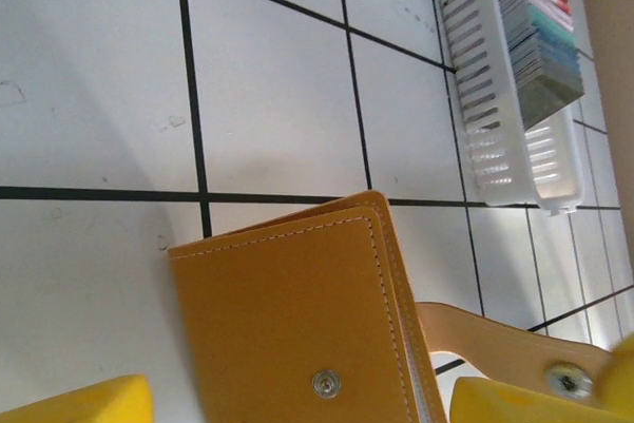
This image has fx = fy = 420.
Operator: How far is the orange leather card holder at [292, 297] in front of your fingers, counting only the gripper's forward direction? Use centimetres.
Robot: 4.2 centimetres
